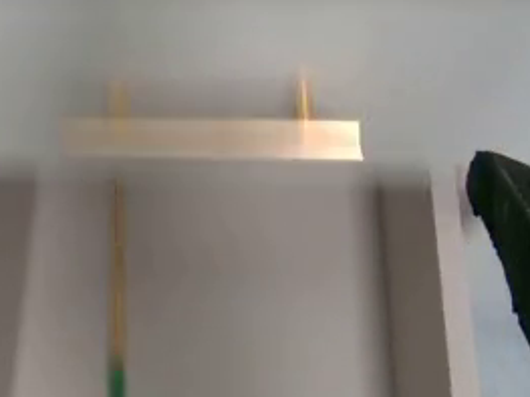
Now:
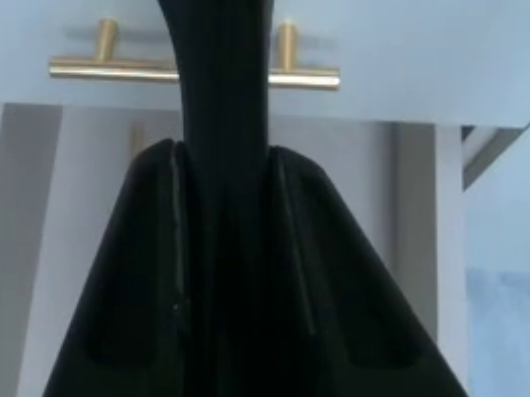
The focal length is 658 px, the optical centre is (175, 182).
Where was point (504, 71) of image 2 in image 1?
[510, 126]
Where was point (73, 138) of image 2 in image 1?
[52, 201]
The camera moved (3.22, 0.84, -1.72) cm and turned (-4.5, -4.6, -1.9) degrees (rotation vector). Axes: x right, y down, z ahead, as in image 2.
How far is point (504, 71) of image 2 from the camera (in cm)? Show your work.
Match in image 1: (510, 126)
Lens distortion: small
Without the rotation = (510, 126) rotated by (4.5, 4.6, 1.9) degrees = (586, 82)
Parallax in x = 586 - 504 = 82 px
Pixels from centre = 586 - 175 = 411 px
Depth = (focal length * move right - pixels from centre * move ahead) / parallax = (658 * 3.22 - 411 * (-1.72)) / 82 = (2118.76 - (-706.92)) / 82 = 2825.68 / 82 = 34.5 cm
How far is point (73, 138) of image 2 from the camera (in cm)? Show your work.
Match in image 1: (52, 201)
Lens distortion: small
Without the rotation = (52, 201) rotated by (4.5, 4.6, 1.9) degrees = (106, 146)
Parallax in x = 106 - 73 = 33 px
Pixels from centre = 106 - 175 = -69 px
Depth = (focal length * move right - pixels from centre * move ahead) / parallax = (658 * 3.22 - (-69) * (-1.72)) / 33 = (2118.76 - 118.68) / 33 = 2000.08 / 33 = 60.6 cm
